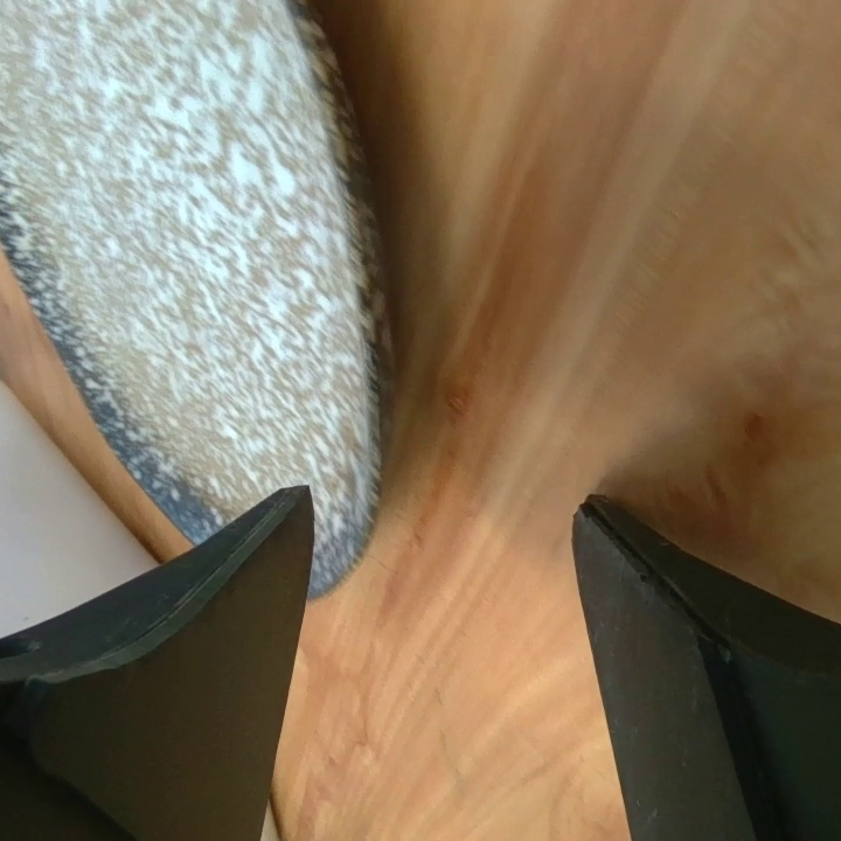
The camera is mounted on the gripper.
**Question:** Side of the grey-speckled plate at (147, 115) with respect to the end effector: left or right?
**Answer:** left

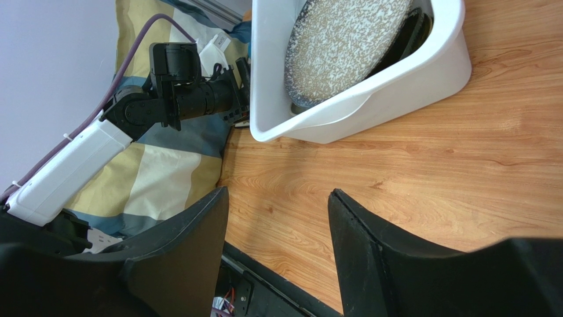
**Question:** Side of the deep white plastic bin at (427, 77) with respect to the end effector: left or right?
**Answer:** right

